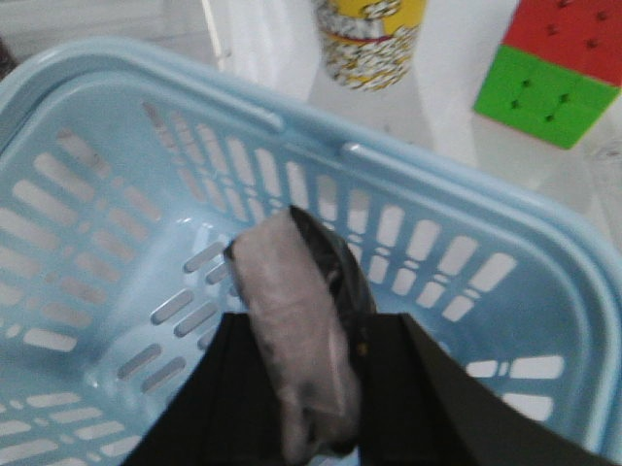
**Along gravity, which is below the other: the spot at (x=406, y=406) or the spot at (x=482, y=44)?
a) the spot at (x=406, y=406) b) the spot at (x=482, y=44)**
b

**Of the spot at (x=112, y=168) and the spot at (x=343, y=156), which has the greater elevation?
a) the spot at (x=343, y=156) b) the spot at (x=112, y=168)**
a

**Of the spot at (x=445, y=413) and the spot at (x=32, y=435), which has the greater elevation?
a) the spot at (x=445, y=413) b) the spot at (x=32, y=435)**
a

